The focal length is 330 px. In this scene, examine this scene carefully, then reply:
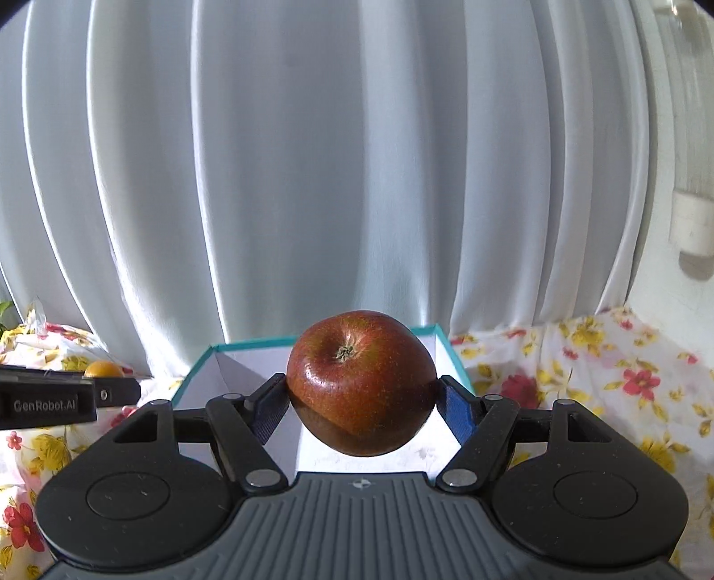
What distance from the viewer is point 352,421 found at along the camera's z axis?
11.4 cm

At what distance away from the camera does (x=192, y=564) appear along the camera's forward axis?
0.105 ft

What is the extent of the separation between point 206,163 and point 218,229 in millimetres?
85

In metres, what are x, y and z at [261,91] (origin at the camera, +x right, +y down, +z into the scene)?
(-0.118, -0.250, 0.327)

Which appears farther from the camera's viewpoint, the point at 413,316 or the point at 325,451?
the point at 413,316

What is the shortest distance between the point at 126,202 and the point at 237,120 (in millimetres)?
189

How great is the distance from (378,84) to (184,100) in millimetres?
246

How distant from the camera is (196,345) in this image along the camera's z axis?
47.7 cm

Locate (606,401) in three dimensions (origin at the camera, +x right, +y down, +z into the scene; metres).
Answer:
(0.324, 0.132, 0.338)

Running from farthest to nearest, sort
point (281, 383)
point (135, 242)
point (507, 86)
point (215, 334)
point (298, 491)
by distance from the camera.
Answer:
point (215, 334), point (135, 242), point (507, 86), point (281, 383), point (298, 491)

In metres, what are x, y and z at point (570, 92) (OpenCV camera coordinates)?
(0.290, -0.289, 0.325)

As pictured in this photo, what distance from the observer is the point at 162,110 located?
32.0cm

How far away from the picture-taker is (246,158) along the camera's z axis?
1.178ft

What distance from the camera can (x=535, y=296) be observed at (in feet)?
1.607

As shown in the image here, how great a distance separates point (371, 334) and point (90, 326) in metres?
0.590

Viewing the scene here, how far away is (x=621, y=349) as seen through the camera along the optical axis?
421mm

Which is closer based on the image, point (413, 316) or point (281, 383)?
point (281, 383)

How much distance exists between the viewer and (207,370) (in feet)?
1.236

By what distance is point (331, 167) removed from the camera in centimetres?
39.1

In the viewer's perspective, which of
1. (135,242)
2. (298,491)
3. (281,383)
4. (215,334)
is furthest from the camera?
(215,334)

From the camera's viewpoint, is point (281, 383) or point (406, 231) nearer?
point (281, 383)

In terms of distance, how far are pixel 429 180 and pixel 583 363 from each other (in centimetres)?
34.7

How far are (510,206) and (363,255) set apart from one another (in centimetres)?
21.7
